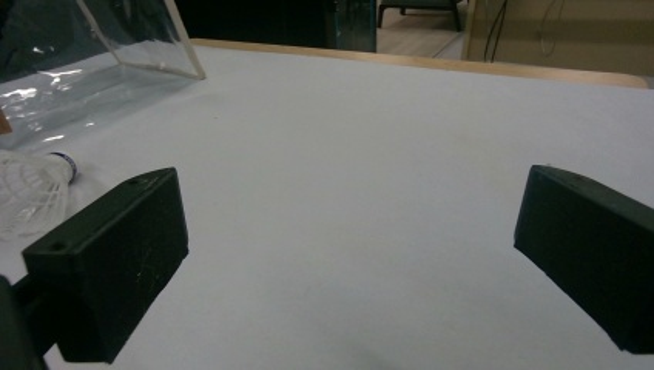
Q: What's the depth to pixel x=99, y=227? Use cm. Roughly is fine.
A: ~6 cm.
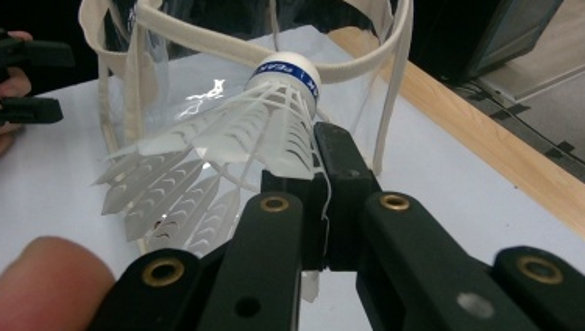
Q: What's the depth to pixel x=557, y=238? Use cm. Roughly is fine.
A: ~33 cm.
